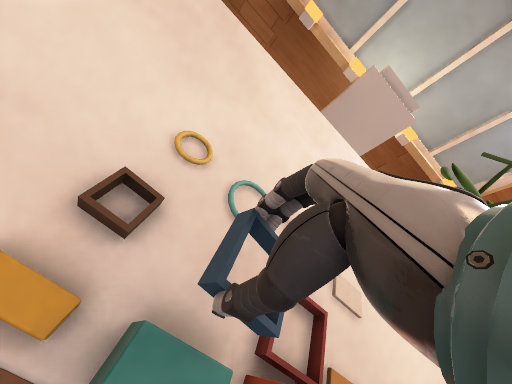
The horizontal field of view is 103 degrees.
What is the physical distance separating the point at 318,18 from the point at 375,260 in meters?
1.898

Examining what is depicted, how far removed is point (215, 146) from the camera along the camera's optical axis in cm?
36.1

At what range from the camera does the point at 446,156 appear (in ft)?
6.262

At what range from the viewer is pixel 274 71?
73.6cm

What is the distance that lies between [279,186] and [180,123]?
0.245m

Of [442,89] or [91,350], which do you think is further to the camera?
[442,89]

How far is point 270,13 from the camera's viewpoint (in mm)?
1780

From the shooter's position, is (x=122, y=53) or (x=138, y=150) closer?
(x=138, y=150)

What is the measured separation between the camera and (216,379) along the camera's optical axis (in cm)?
16.5

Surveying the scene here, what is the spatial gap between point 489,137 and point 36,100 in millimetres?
2698

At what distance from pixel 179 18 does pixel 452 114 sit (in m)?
2.217

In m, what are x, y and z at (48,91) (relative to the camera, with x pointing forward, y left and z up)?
(0.232, 0.238, 0.115)

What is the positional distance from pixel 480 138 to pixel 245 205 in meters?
2.445

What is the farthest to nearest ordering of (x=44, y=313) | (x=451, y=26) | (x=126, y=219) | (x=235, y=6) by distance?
(x=235, y=6) > (x=451, y=26) > (x=126, y=219) > (x=44, y=313)

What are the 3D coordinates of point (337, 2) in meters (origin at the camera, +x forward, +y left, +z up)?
(1.537, -0.617, 1.435)

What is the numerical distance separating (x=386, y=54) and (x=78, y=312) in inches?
87.67

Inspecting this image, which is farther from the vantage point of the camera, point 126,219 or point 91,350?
point 126,219

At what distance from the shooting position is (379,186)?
7.2 cm

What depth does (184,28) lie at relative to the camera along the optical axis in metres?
0.485

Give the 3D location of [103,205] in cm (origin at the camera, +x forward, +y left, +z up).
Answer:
(21.4, 16.1, -1.4)

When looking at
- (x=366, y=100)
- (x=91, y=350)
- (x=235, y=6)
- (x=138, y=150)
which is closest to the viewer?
(x=91, y=350)

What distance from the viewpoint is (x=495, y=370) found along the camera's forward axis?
0.106 feet

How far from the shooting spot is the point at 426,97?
5.571 feet
